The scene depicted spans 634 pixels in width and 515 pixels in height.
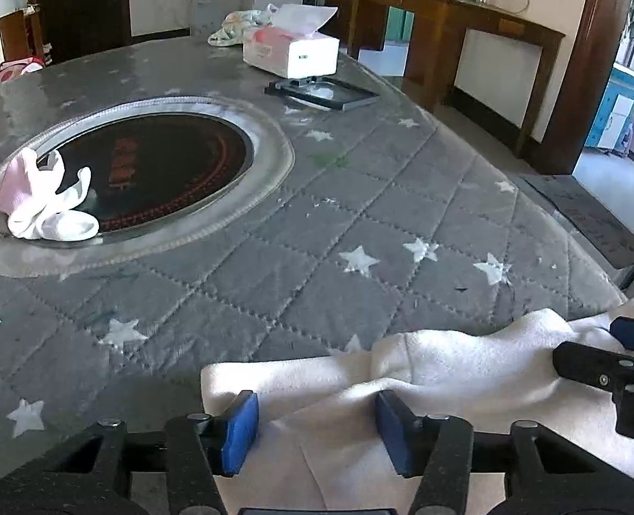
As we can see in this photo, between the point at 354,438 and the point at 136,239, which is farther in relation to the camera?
the point at 136,239

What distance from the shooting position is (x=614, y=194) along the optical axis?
1.896 meters

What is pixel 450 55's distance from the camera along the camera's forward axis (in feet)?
7.430

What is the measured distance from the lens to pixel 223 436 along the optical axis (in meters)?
0.097

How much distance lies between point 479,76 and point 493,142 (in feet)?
1.477

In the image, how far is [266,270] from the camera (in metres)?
0.232

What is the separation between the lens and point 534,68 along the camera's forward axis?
5.668ft

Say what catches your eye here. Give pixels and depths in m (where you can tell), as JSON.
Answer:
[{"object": "round glass-rimmed black inset", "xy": [142, 165]}, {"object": "black tray", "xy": [321, 92], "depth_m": 0.463}, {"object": "tissue box", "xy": [291, 51], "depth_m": 0.470}, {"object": "grey star-quilted table", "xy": [294, 247], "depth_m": 0.249}, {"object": "white garment", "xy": [457, 372], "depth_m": 0.165}]

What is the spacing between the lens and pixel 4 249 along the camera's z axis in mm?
234

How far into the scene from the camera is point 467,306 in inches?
8.73

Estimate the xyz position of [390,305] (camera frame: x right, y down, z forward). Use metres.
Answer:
(0.040, 0.026, 0.218)

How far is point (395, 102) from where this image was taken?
47.2 cm

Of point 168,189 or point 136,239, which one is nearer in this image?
point 136,239

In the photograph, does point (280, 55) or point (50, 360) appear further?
point (280, 55)

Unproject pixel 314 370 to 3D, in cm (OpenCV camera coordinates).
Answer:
(-0.1, 4.8, 16.6)

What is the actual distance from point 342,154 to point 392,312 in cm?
18.1

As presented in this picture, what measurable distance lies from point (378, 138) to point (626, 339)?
0.280m

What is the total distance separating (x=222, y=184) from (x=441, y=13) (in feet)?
4.761
